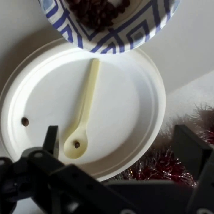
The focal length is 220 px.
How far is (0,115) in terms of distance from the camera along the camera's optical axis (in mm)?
243

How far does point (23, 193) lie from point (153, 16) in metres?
0.21

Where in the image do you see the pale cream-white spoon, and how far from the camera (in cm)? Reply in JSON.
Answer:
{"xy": [88, 99], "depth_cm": 28.9}

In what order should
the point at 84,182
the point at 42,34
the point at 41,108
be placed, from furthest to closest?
the point at 41,108, the point at 42,34, the point at 84,182

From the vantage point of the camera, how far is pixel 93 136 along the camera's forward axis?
324 mm

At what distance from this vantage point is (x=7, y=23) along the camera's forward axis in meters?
0.22

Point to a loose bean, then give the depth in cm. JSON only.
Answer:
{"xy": [25, 121], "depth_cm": 27.3}

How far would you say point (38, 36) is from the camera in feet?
0.77

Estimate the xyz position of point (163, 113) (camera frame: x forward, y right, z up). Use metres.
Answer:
(0.314, 0.076, -0.008)

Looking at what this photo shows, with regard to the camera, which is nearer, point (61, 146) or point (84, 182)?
point (84, 182)

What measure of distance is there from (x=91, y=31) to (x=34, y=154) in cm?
16.2

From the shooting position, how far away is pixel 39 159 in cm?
10.9

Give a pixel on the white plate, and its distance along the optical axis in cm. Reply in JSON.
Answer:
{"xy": [121, 88], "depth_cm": 30.0}

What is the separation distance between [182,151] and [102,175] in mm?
211

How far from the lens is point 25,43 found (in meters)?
0.23

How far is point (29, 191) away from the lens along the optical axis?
0.11m

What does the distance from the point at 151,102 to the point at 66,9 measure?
0.536ft

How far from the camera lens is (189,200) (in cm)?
8.1

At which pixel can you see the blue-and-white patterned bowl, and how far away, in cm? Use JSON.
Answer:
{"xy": [121, 38], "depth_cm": 23.3}

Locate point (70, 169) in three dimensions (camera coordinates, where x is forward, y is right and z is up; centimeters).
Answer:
(9.5, -1.6, -2.8)

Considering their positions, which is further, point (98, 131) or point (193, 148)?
point (98, 131)
